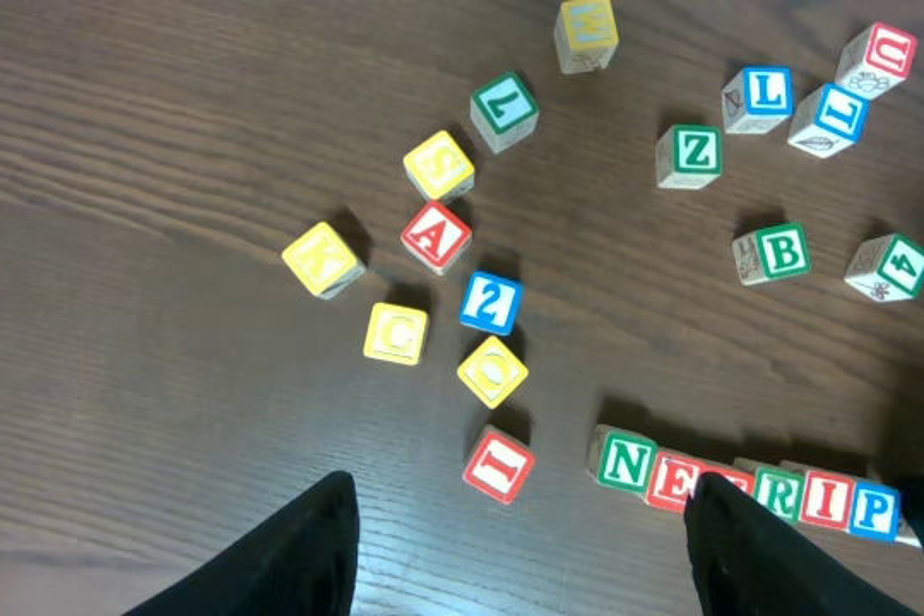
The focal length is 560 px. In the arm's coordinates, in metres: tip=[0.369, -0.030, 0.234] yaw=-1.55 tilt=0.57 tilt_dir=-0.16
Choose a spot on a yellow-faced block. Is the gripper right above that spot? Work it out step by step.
Yellow-faced block: pixel (493, 373)
Going straight down, the gripper lands at: (469, 405)
Gap right in the image ~ 0.011 m
Gap up in the image ~ 0.020 m
Image right, in the arm's axes = (cos(yaw), sin(yaw)) = (cos(-1.55), sin(-1.55)) = (0.021, -1.000)
Image up, in the arm's axes = (-sin(yaw), cos(yaw)) = (1.000, 0.021)
Move = gap right * image right + gap up * image up = 0.011 * (0.021, -1.000) + 0.020 * (1.000, 0.021) = (0.020, -0.011) m
Goal = tip + move = (0.369, -0.030) + (0.020, -0.011) = (0.389, -0.041) m
Distance to move = sqrt(0.020**2 + (-0.011)**2) = 0.023 m
Lined up (within 0.02 m)? 0.023 >= 0.02, so no
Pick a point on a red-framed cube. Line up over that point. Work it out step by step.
Red-framed cube: pixel (437, 236)
Going straight down, the gripper lands at: (469, 405)
Gap right in the image ~ -0.021 m
Gap up in the image ~ 0.095 m
Image right, in the arm's axes = (cos(yaw), sin(yaw)) = (cos(-1.55), sin(-1.55)) = (0.021, -1.000)
Image up, in the arm's axes = (-sin(yaw), cos(yaw)) = (1.000, 0.021)
Move = gap right * image right + gap up * image up = -0.021 * (0.021, -1.000) + 0.095 * (1.000, 0.021) = (0.095, 0.023) m
Goal = tip + move = (0.369, -0.030) + (0.095, 0.023) = (0.464, -0.007) m
Distance to move = sqrt(0.095**2 + 0.023**2) = 0.098 m
Already lined up (within 0.02 m)? 0.098 >= 0.02, so no
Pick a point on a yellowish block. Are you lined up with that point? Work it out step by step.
Yellowish block: pixel (437, 163)
Going straight down, the gripper lands at: (469, 405)
Gap right in the image ~ -0.023 m
Gap up in the image ~ 0.138 m
Image right, in the arm's axes = (cos(yaw), sin(yaw)) = (cos(-1.55), sin(-1.55)) = (0.021, -1.000)
Image up, in the arm's axes = (-sin(yaw), cos(yaw)) = (1.000, 0.021)
Move = gap right * image right + gap up * image up = -0.023 * (0.021, -1.000) + 0.138 * (1.000, 0.021) = (0.138, 0.026) m
Goal = tip + move = (0.369, -0.030) + (0.138, 0.026) = (0.507, -0.004) m
Distance to move = sqrt(0.138**2 + 0.026**2) = 0.140 m
Lined up (within 0.02 m)? 0.140 >= 0.02, so no
